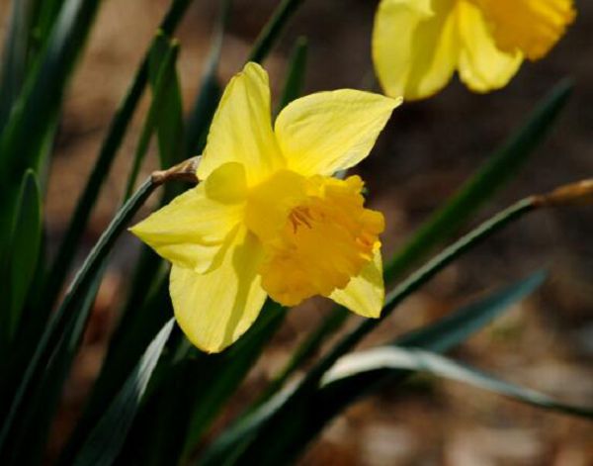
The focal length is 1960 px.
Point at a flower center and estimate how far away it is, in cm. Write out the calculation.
Location: (311, 233)
Edge pixels: (268, 293), (354, 176)
Span in pixels = √((354 − 268)² + (293 − 176)²) = 145 px
Physical span ≈ 4.0 cm
Depth = focal length × physical span / span in pixels = 1960 × 4.0 / 145 = 54.1 cm
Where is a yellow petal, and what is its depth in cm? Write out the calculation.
Location: (331, 130)
Edge pixels: (281, 148), (399, 102)
Span in pixels = √((399 − 281)² + (148 − 102)²) = 127 px
Physical span ≈ 3.6 cm
Depth = focal length × physical span / span in pixels = 1960 × 3.6 / 127 = 55.6 cm
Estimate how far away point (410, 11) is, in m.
0.653
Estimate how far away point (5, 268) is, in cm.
65.7
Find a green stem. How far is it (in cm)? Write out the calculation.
Location: (419, 282)
Edge pixels: (300, 385), (530, 197)
Span in pixels = √((530 − 300)² + (385 − 197)²) = 297 px
Physical span ≈ 9.5 cm
Depth = focal length × physical span / span in pixels = 1960 × 9.5 / 297 = 62.7 cm
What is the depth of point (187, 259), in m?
0.536
